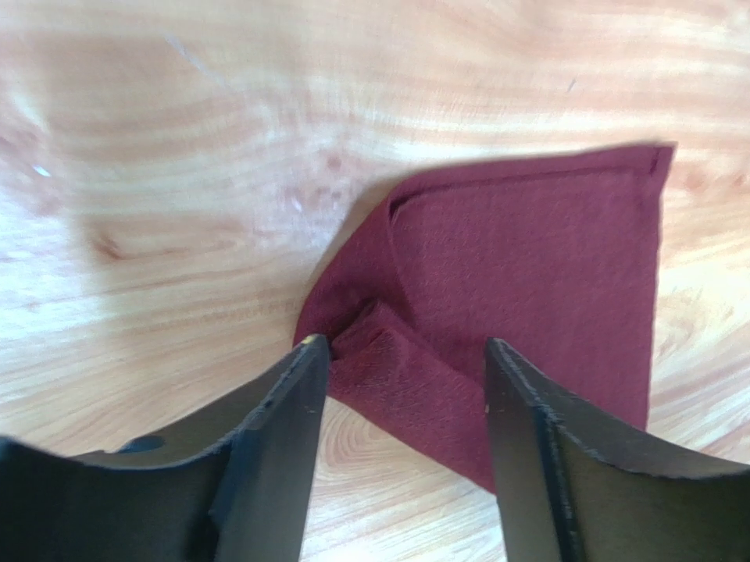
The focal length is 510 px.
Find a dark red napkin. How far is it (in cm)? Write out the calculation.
Pixel: (503, 250)
Edge pixels: (461, 474), (492, 162)
Size in pixels = sqrt((492 - 461)^2 + (474 - 162)^2) = 314 px
Physical size ≈ 14.3 cm
Depth = focal length * physical size / size in pixels = 510 * 14.3 / 314 = 23.2 cm
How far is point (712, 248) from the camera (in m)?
0.320
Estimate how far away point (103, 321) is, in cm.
15.7
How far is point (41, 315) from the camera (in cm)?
14.8
